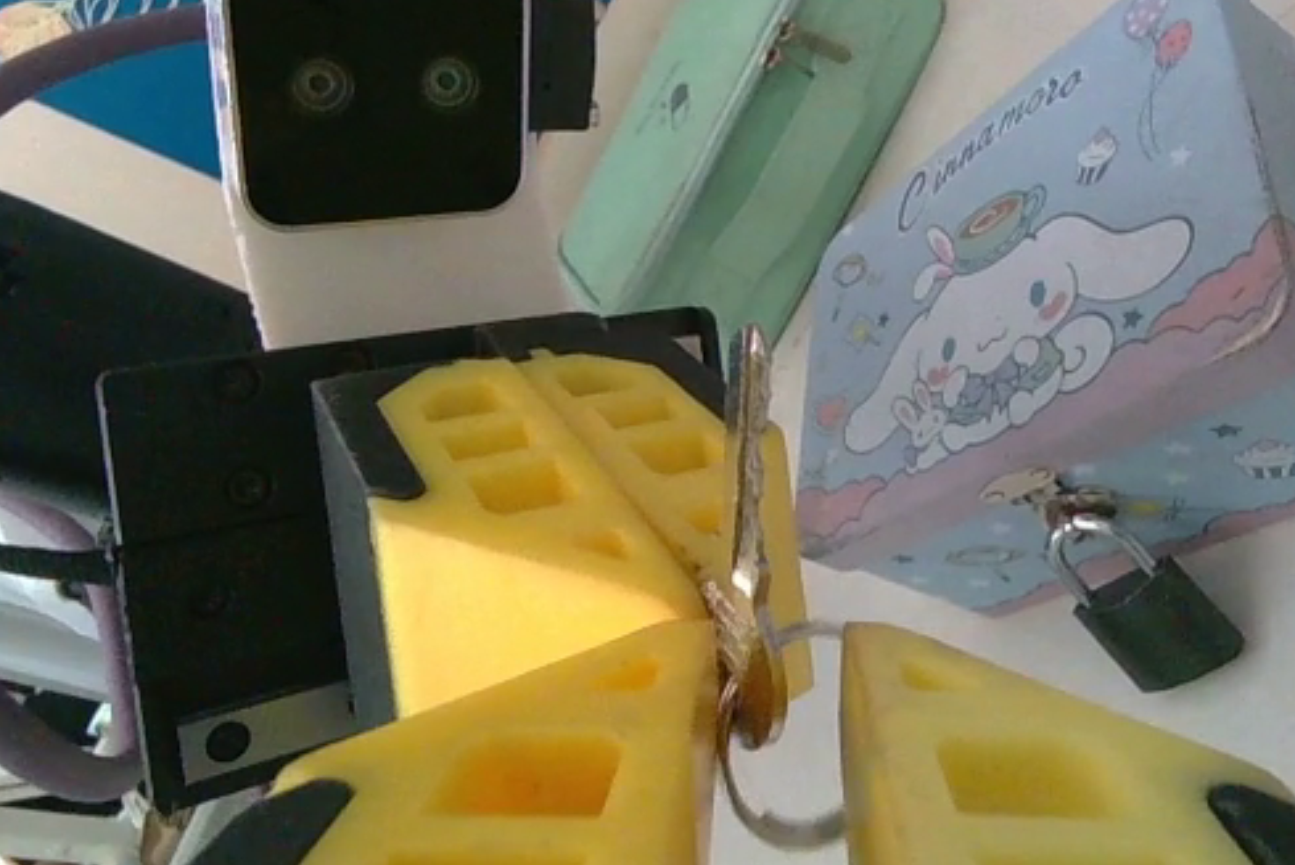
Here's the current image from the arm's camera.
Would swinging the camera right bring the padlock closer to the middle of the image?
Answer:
yes
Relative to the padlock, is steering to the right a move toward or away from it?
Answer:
toward
